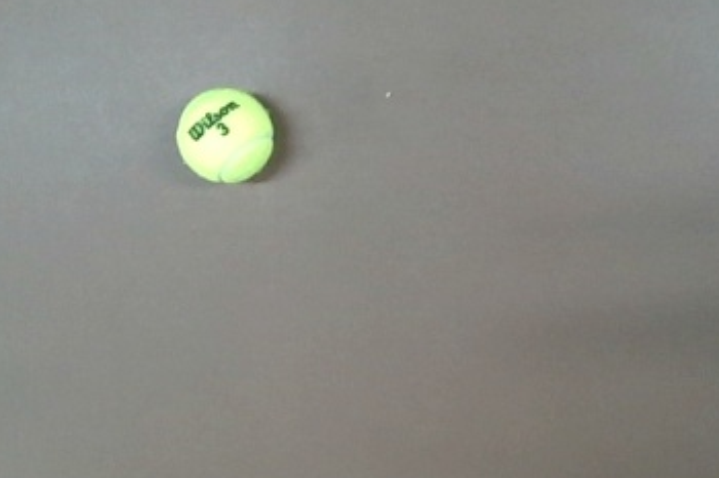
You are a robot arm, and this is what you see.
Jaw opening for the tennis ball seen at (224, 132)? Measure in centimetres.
6.7 cm
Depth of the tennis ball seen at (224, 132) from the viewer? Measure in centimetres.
55.8 cm or so.
